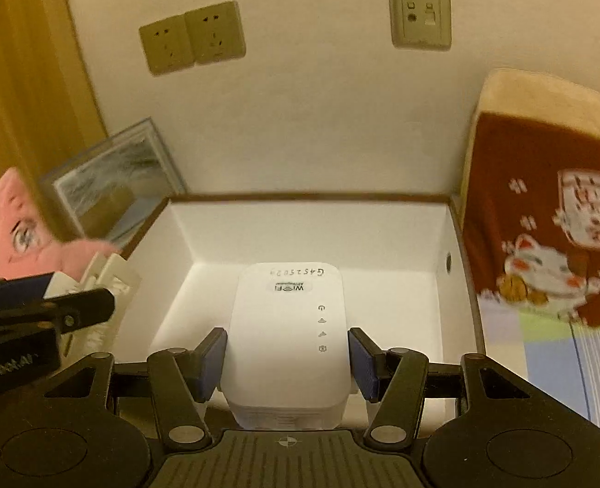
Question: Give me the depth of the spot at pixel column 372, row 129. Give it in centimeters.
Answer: 50.0 cm

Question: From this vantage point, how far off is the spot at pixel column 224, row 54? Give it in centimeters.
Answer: 45.2 cm

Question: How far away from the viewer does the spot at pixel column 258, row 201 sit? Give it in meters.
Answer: 0.391 m

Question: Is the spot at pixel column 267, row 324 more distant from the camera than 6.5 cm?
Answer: yep

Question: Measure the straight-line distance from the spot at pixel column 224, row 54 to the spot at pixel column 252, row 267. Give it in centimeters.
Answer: 41.8 cm

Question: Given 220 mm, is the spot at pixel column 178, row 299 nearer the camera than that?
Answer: nope

